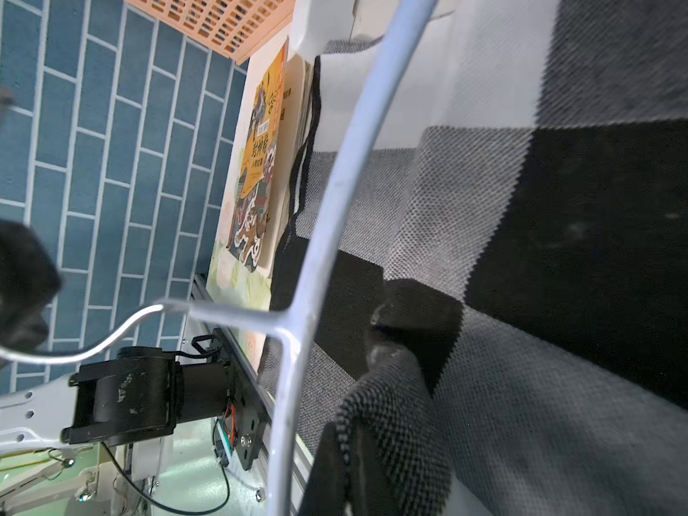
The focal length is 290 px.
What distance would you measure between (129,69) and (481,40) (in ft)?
1.835

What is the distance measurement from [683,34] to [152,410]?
0.414 meters

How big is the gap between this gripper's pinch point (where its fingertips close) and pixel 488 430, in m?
0.074

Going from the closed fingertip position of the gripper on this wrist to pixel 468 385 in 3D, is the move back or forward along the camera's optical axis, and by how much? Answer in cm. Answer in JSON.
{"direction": "forward", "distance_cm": 4.1}

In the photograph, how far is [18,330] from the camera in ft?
0.200

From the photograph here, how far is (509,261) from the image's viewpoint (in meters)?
0.126

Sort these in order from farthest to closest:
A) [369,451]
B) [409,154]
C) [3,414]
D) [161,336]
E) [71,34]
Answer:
[161,336]
[71,34]
[3,414]
[409,154]
[369,451]

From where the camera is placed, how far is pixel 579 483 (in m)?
0.100

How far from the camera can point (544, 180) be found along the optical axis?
11.7 cm

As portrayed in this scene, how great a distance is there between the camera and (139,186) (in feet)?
1.688

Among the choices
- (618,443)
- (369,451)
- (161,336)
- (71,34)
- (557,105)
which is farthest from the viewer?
(161,336)

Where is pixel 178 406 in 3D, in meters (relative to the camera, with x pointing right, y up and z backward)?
(-0.185, -0.155, -0.315)

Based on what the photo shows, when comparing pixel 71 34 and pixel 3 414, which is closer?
pixel 3 414

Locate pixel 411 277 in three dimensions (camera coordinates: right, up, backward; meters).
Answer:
(0.037, -0.010, -0.159)

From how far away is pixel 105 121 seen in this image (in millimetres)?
466

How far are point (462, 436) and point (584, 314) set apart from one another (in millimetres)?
72

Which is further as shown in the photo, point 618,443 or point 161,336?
point 161,336

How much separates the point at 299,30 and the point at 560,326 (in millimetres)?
277

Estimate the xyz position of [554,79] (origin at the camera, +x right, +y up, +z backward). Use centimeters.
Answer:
(8.2, 6.5, -11.6)

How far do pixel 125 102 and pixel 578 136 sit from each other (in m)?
0.607

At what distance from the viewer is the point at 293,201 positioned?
0.271m

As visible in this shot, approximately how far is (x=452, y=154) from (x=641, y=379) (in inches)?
4.10

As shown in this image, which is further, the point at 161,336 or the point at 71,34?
the point at 161,336

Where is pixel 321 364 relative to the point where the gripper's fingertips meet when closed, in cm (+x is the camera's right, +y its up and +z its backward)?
(-1.7, -2.6, -13.5)

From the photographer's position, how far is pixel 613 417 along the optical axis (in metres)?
0.096

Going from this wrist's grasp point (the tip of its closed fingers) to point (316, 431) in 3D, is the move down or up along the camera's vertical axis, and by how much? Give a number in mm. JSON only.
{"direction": "down", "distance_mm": 73}

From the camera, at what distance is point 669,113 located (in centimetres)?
9.3
